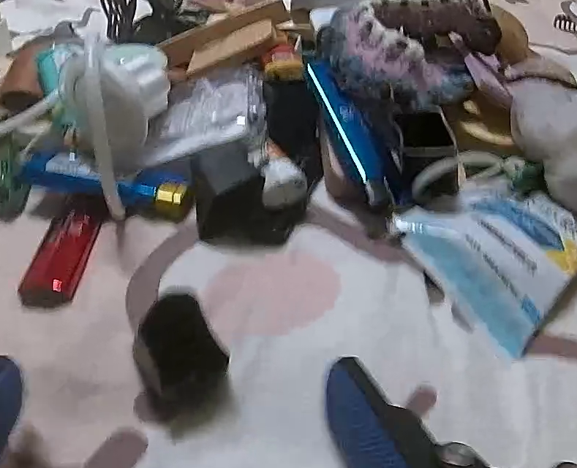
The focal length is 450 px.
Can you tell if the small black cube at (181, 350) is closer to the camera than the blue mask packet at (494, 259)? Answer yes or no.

Yes

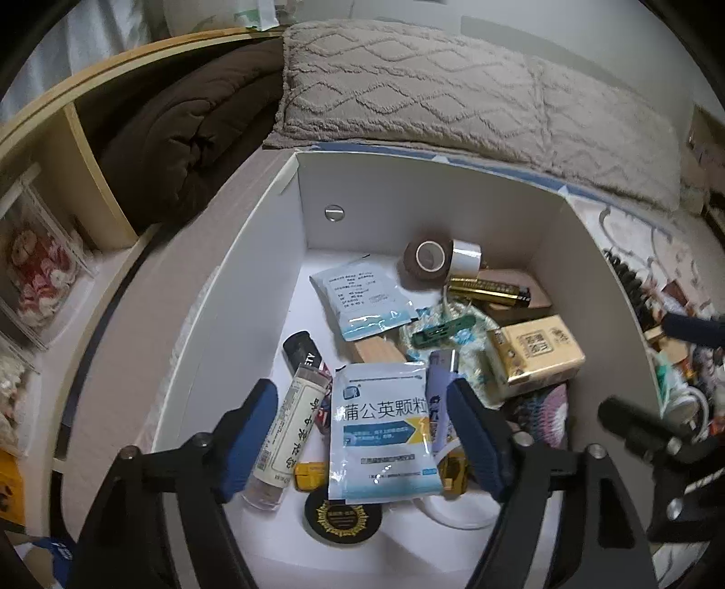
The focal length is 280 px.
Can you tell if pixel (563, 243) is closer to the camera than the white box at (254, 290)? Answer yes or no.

No

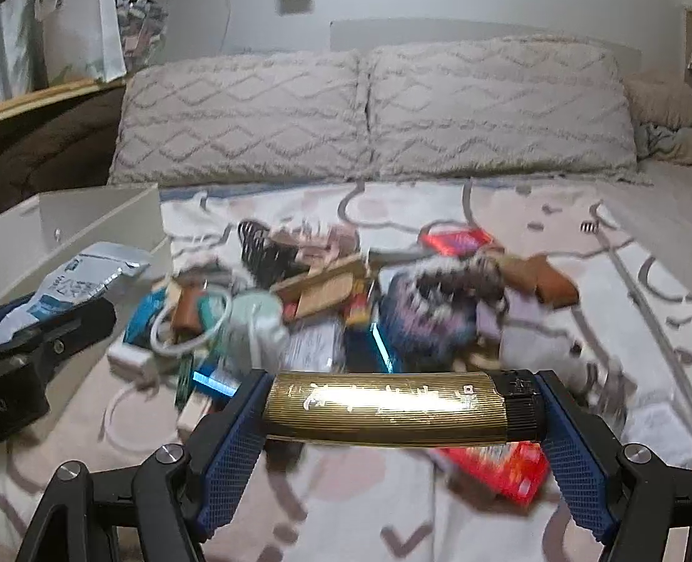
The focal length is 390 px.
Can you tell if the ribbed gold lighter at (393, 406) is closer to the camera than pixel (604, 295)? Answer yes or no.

Yes

